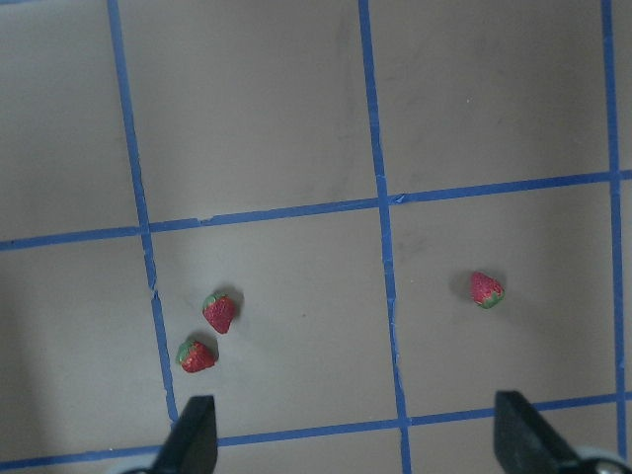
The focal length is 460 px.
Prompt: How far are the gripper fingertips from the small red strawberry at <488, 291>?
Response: 32.5 cm

